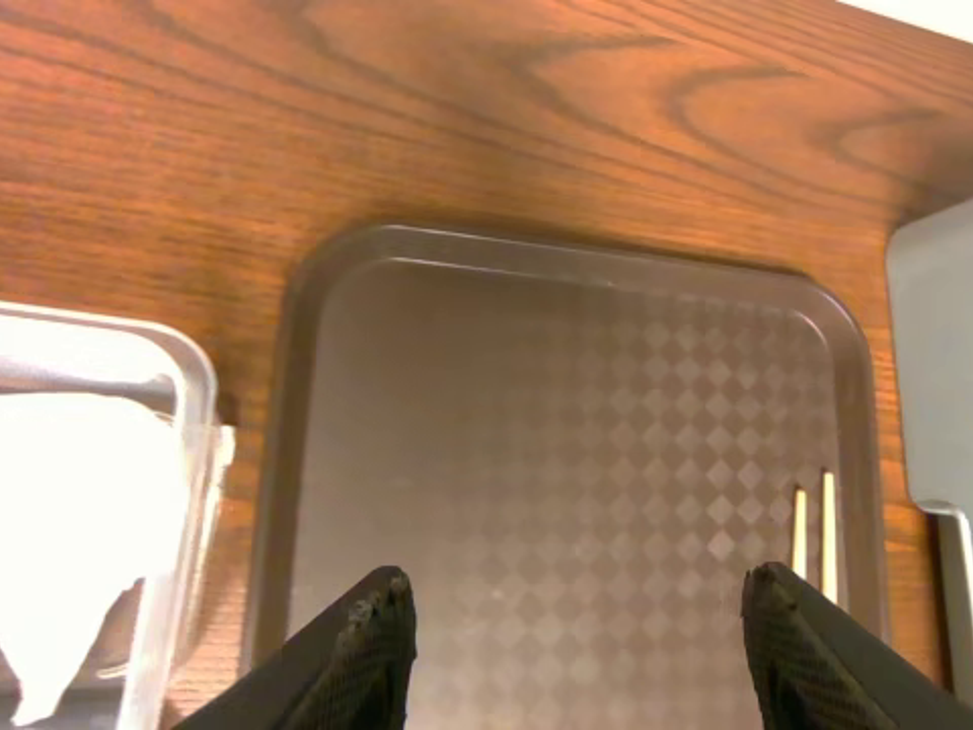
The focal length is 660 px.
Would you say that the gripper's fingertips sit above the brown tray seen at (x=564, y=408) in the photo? no
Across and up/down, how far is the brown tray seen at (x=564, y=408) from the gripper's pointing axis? left 0.7 cm, down 8.5 cm
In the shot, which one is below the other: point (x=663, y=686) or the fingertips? point (x=663, y=686)
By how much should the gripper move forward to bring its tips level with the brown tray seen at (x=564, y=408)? ~20.4 cm
